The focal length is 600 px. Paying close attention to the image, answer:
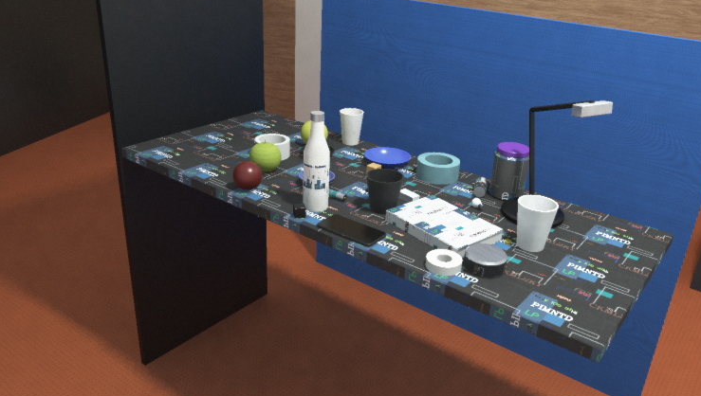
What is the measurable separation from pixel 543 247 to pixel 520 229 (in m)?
0.066

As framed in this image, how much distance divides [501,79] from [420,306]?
3.201ft

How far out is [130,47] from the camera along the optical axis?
1.665m

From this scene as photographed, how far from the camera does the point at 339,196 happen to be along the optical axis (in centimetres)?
146.9

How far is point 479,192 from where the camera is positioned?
1.523 m

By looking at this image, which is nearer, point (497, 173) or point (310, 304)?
point (497, 173)

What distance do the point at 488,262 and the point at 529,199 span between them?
0.221m

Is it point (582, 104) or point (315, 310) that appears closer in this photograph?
point (582, 104)

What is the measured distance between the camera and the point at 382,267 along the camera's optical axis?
1.245 metres

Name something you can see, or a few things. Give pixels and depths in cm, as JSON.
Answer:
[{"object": "cup", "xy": [351, 125], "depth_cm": 180.9}]

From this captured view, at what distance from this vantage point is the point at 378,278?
2496 millimetres

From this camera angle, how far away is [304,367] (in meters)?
2.073

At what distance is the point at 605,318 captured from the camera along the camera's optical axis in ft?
3.515

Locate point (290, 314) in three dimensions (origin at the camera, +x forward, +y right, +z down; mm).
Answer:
(2346, -230, 450)

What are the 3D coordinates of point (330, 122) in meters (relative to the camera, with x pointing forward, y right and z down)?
(2.398, -0.078, -0.299)

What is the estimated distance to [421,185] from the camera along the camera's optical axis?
5.208 feet

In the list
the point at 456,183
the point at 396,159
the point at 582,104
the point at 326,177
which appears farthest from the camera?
the point at 396,159

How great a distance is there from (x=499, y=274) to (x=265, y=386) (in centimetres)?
109.0
